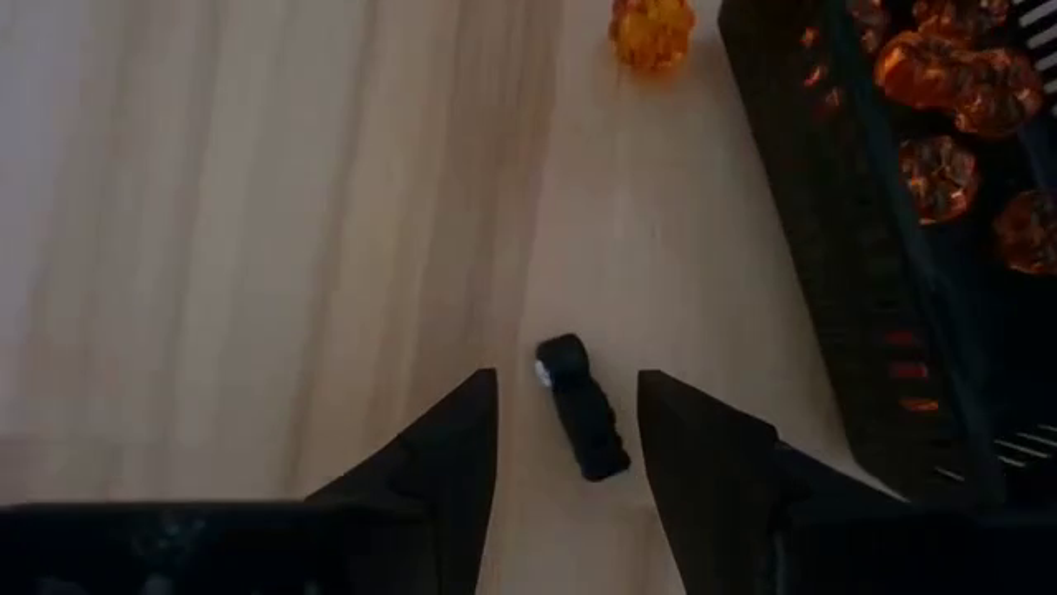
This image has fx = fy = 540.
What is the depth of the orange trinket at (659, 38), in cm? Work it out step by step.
Physical size ~ 2.1 cm
Endpoints: (610, 38), (689, 38)
Apparent size = 689 - 610 = 79 px
Depth = focal length * physical size / apparent size = 540 * 2.1 / 79 = 14.4 cm
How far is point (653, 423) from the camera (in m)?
0.097
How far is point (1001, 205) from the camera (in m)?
0.151
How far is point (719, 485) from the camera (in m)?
0.073
